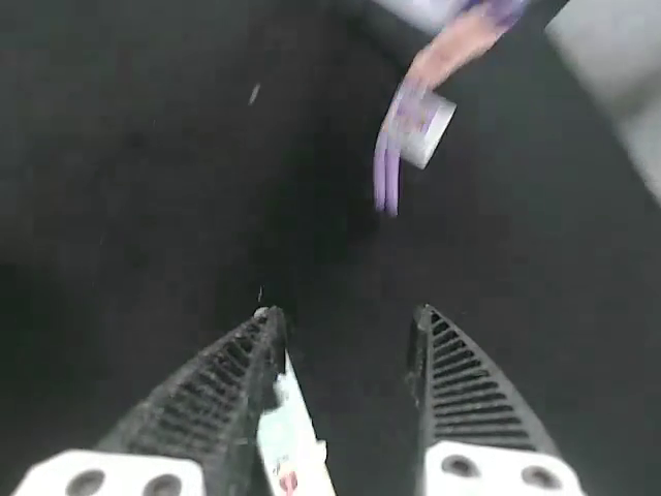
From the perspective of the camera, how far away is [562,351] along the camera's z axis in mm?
306

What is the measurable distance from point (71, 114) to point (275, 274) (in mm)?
140

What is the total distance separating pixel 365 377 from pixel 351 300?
0.143ft

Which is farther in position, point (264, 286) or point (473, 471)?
point (264, 286)

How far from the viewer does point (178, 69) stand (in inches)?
11.11

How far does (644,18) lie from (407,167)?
1.405ft

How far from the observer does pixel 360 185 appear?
298 mm

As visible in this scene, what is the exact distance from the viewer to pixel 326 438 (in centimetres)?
24.3

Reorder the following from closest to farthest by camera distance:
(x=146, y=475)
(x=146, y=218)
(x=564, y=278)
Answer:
1. (x=146, y=475)
2. (x=146, y=218)
3. (x=564, y=278)

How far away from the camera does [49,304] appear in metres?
0.22

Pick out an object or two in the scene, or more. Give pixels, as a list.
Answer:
- white slip (294,445)

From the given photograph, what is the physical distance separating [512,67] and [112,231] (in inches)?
12.66

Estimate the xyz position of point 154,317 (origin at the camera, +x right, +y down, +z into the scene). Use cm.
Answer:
(-8.5, 3.8, 23.6)

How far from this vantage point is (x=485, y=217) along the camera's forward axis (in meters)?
0.32

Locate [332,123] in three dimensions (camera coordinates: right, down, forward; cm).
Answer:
(0.5, -7.8, 30.6)

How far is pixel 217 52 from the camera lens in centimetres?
29.5

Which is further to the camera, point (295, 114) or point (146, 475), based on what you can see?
point (295, 114)

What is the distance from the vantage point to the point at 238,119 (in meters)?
0.28
